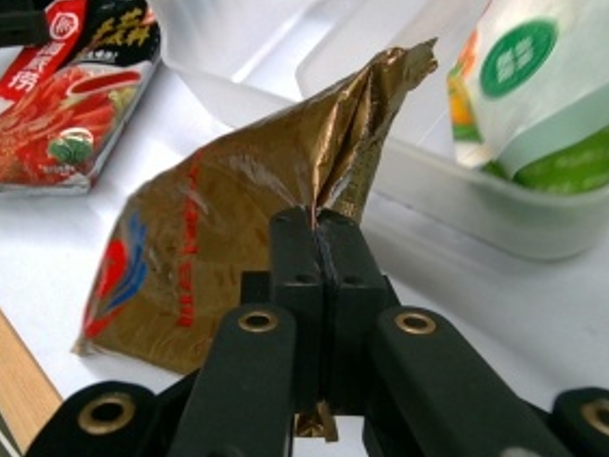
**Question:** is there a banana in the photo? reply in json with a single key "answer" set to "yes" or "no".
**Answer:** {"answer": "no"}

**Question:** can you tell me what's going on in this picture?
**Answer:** a black gripper is pinching a shiny gold-brown packet over a white surface, with a clear plastic bin and a couple of other colourful packets around it.

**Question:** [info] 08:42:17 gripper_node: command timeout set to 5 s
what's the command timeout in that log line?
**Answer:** the command timeout is set to 5 s.

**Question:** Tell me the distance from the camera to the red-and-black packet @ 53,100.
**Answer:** 295mm.

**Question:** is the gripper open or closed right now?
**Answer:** closed on a packet

